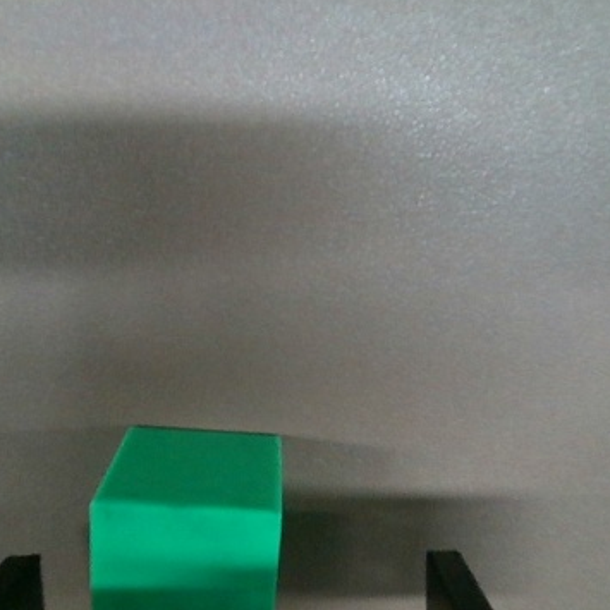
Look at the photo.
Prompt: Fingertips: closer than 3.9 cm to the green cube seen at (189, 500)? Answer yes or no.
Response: No.

